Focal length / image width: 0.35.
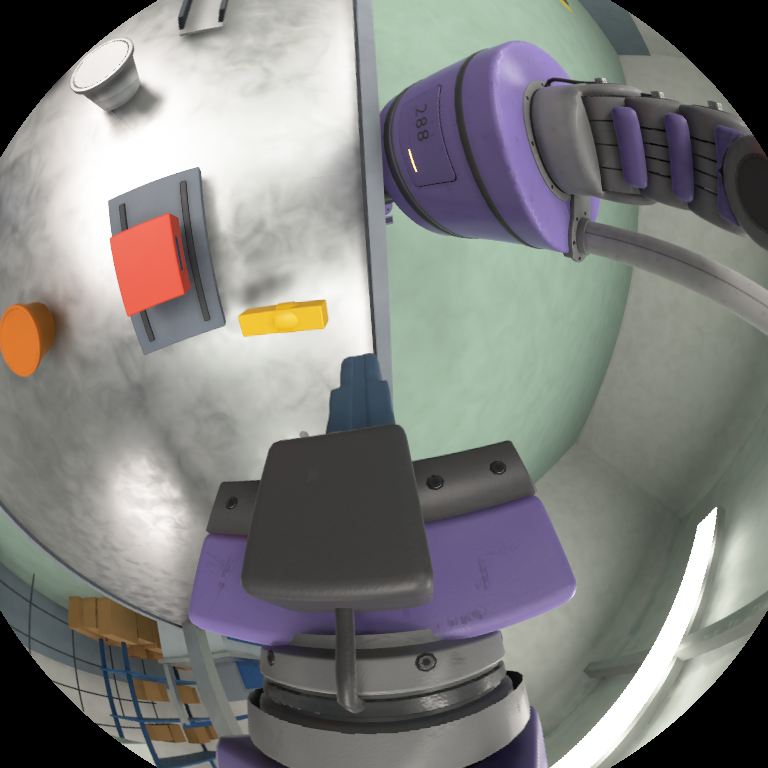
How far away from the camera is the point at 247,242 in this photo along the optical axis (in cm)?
30.3

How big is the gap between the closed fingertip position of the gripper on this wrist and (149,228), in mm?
262

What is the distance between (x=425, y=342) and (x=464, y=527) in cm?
177.0

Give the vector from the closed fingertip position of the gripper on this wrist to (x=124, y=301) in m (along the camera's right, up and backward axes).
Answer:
(-0.255, 0.080, -0.017)

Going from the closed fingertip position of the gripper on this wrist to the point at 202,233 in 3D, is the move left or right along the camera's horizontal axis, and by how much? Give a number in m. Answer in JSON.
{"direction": "left", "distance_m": 0.209}

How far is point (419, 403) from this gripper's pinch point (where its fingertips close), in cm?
190.1

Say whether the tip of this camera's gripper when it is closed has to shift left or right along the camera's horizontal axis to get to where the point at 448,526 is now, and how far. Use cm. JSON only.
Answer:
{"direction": "right", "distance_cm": 2.7}

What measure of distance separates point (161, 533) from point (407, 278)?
1.588m

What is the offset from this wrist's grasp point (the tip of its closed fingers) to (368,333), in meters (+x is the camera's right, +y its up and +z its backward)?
(-0.016, 0.085, -0.317)

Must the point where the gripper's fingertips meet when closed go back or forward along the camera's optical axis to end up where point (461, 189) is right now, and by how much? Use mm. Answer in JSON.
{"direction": "forward", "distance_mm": 110}

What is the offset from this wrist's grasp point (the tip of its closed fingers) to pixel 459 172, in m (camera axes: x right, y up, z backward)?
(0.103, 0.249, -0.086)

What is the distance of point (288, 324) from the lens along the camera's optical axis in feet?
0.917

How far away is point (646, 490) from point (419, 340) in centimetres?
886.9

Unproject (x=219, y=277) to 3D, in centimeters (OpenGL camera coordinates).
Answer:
(-22.9, 14.8, -30.5)

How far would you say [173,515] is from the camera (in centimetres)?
41.5

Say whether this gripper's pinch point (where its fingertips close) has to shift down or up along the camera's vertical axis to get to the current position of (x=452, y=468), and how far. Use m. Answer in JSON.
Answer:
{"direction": "down", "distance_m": 0.028}

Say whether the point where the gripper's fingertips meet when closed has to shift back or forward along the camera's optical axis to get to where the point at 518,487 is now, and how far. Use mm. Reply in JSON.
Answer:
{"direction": "back", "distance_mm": 98}

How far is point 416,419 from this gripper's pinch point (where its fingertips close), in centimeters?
198.5

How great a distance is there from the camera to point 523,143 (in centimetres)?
17.7

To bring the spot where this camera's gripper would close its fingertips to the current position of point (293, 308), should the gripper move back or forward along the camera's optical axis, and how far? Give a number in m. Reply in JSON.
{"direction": "forward", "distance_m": 0.116}
